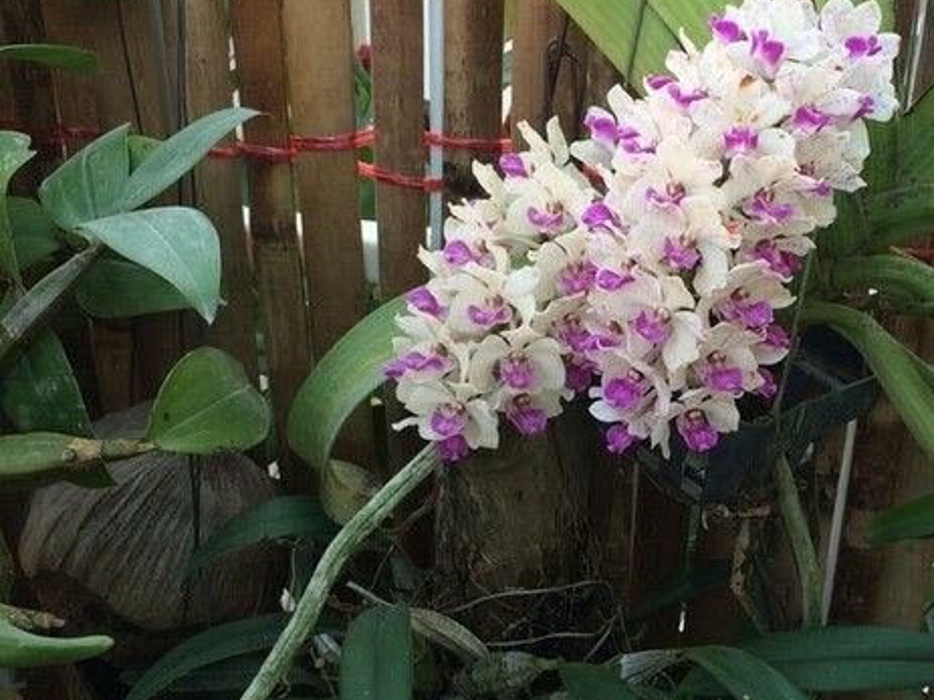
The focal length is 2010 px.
How far would I have to move to get from the surface at (404, 588) to the split bamboo slat at pixel (273, 136) in a straight line? Answer: 0.264m
What's the z-distance of the black pot at pixel (765, 438) from the camera? Answer: 0.904m
What's the distance to the dried coconut husk from the camera position? Answer: 1.040m
Please determine how far apart the dried coconut husk at pixel (148, 545) and the black pot at pixel (765, 438) are. Answer: 0.343m
